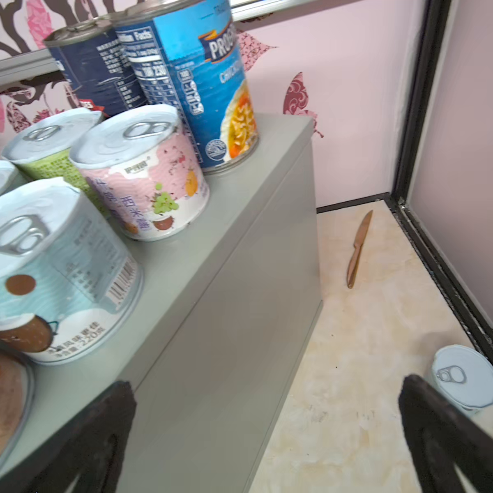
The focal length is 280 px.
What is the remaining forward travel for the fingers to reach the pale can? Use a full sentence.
The approach-axis offset between the TCP and the pale can is 176 millimeters.
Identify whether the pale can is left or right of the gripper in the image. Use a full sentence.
The pale can lies to the gripper's right.
